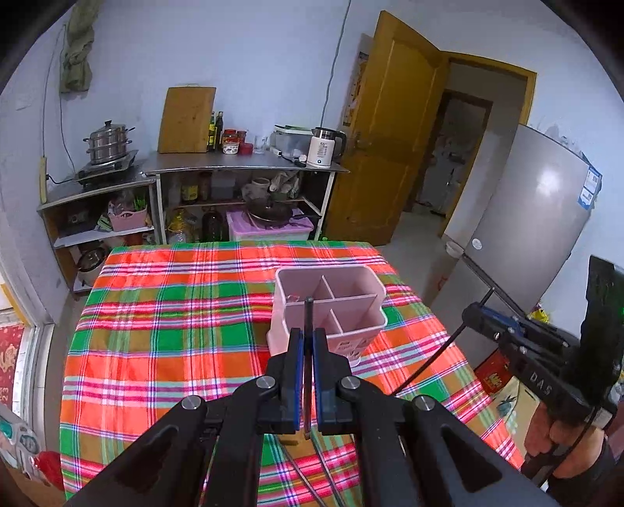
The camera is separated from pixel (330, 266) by 0.343 meters.
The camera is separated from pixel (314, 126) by 1.545 meters.
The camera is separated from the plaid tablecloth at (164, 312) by 0.364 meters.
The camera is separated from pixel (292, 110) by 1.398 meters.
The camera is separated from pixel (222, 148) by 1.305 meters.
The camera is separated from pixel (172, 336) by 0.335 meters.
